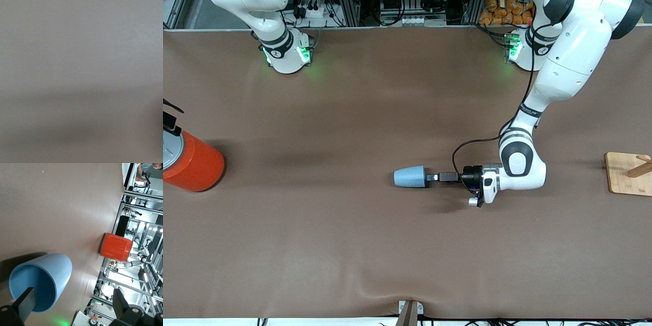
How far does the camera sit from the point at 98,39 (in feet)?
1.86

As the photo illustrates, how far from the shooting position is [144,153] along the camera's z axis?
0.58 meters

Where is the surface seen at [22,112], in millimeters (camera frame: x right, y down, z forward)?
(-143, 77, 609)

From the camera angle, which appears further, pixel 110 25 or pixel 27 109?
pixel 27 109

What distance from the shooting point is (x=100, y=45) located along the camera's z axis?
567 mm

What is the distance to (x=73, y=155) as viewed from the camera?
602 millimetres

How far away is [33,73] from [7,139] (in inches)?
7.12

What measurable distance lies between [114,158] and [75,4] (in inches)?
15.06

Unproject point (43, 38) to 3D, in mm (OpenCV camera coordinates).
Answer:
(-87, -101, 584)

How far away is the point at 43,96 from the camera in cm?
59.7

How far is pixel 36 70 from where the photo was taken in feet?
1.95

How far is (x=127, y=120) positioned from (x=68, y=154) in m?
0.17

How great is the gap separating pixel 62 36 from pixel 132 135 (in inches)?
11.44

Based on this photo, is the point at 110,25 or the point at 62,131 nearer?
the point at 110,25

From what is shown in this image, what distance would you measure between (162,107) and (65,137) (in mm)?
250

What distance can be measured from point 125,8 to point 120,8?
1.1 cm

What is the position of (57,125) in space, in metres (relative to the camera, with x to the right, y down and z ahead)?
(-0.057, 0.109, 0.600)

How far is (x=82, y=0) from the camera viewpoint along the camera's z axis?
1.845 ft

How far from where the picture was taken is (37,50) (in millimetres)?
589

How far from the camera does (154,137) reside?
1.866 feet
